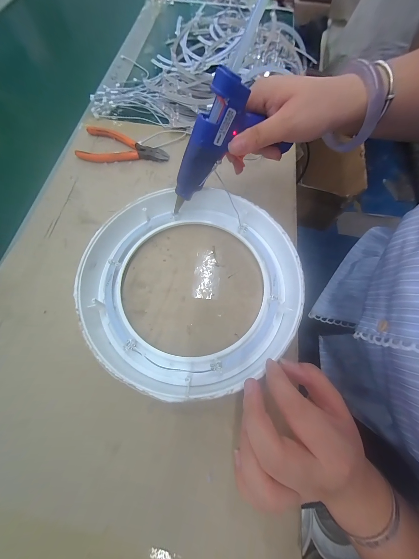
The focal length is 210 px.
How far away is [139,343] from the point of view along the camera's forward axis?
0.658 feet

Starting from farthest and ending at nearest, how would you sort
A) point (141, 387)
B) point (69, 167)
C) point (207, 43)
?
1. point (207, 43)
2. point (69, 167)
3. point (141, 387)

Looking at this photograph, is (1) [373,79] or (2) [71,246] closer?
(1) [373,79]

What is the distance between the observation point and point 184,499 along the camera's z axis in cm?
18.0

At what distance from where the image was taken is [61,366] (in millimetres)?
209

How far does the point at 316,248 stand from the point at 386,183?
129.7 centimetres

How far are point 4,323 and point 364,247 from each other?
0.502 metres

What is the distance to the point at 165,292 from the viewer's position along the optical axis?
232mm

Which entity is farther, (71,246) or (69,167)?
(69,167)

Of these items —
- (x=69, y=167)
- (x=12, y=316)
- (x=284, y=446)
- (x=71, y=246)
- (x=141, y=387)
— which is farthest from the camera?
(x=69, y=167)

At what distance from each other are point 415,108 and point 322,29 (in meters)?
0.790

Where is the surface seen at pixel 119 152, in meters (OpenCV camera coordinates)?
(-0.127, -0.178, 0.293)

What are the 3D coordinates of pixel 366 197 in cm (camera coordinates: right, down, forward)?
(95.1, -49.6, 126.5)

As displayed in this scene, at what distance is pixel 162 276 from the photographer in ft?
0.783

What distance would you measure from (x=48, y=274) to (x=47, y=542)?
22.5 centimetres

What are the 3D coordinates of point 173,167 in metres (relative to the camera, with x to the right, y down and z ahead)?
(-0.052, -0.160, 0.298)

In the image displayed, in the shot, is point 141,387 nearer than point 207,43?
Yes

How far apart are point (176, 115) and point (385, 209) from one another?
4.967 ft

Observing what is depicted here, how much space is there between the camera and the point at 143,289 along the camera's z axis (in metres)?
0.231

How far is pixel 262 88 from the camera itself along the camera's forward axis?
180 millimetres

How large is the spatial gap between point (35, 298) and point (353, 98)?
357mm

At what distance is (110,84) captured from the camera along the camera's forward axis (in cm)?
35.7

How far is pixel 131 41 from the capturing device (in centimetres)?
40.9
